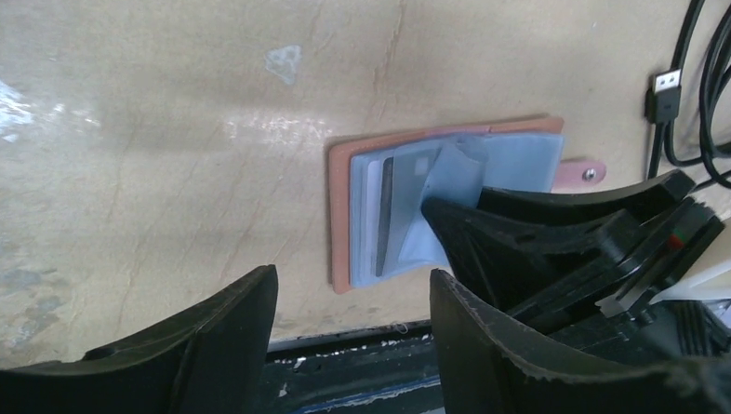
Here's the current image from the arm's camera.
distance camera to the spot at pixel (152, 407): 6 cm
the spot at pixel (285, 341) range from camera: 28 cm
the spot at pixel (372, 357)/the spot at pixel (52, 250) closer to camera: The spot at pixel (52, 250)
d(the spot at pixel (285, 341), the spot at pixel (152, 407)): 22 cm
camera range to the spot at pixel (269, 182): 21 cm
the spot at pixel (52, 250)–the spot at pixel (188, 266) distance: 6 cm
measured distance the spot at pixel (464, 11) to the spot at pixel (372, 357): 25 cm
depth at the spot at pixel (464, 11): 20 cm
